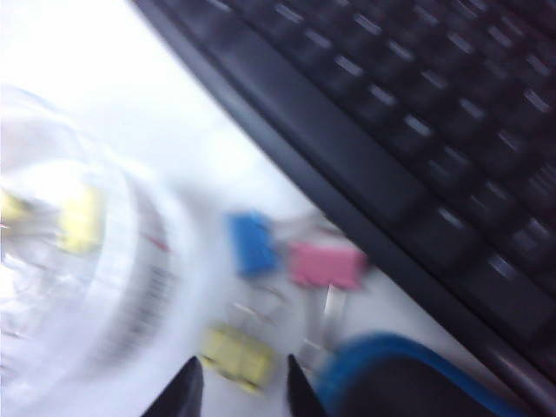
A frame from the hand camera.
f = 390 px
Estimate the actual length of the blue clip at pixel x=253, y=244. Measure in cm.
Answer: 2.7 centimeters
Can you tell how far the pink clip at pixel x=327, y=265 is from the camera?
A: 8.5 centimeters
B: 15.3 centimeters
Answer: B: 15.3 centimeters
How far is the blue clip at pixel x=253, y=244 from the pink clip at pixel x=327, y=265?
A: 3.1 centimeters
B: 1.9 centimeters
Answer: A: 3.1 centimeters
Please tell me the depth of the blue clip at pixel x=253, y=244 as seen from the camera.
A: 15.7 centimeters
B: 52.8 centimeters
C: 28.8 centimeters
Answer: A: 15.7 centimeters
